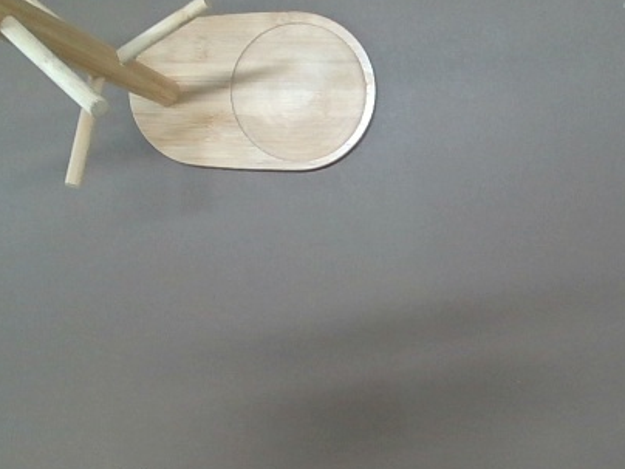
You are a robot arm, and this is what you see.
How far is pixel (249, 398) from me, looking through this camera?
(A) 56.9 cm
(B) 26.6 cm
(A)
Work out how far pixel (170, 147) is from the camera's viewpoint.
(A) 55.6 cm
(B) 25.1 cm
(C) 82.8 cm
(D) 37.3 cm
(A)
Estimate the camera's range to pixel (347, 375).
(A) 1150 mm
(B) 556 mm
(B)
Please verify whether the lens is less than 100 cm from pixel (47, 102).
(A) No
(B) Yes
(B)
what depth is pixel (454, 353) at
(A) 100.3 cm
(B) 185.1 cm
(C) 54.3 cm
(C)
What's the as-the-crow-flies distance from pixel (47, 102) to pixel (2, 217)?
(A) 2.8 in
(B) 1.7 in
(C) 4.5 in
(C)
